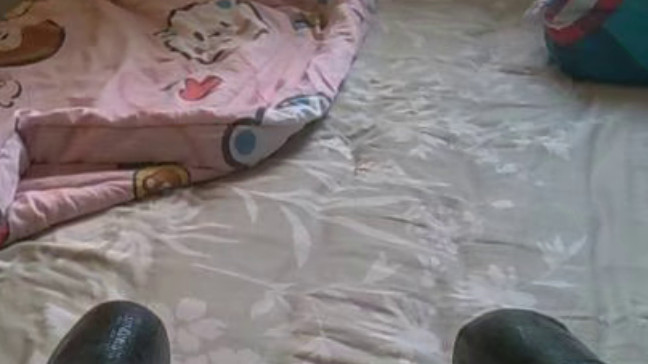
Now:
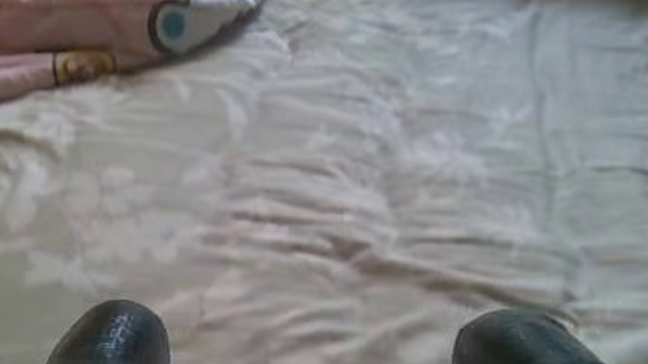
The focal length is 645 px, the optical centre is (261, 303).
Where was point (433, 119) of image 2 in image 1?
[490, 250]
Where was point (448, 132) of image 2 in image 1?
[503, 266]
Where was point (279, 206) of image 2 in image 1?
[340, 347]
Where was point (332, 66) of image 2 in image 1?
[393, 183]
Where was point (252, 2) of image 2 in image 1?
[319, 113]
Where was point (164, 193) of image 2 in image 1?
[233, 327]
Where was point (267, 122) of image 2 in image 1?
[329, 247]
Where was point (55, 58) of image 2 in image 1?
[135, 175]
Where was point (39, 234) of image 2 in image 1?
out of view
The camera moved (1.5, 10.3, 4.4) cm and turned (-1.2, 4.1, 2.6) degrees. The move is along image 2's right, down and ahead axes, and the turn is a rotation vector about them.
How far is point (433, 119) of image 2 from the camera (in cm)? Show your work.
Match in image 1: (490, 250)
Lens distortion: small
With the camera's turn undone = (490, 250) rotated by (1.2, -4.1, -2.6) degrees = (437, 229)
Parallax in y = 229 − 119 = 110 px
Pixels from centre = 229 − 303 = -74 px
Depth = (focal length × move down − pixels from centre × move ahead) / parallax = (645 × 10.3 − (-74) × 4.4) / 110 = (6643.5 − (-325.6)) / 110 = 6969.1 / 110 = 63.4 cm
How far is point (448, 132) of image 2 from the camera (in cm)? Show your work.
Match in image 1: (503, 266)
Lens distortion: small
With the camera's turn undone = (503, 266) rotated by (1.2, -4.1, -2.6) degrees = (450, 244)
Parallax in y = 244 − 132 = 112 px
Pixels from centre = 244 − 303 = -59 px
Depth = (focal length × move down − pixels from centre × move ahead) / parallax = (645 × 10.3 − (-59) × 4.4) / 112 = (6643.5 − (-259.6)) / 112 = 6903.1 / 112 = 61.6 cm
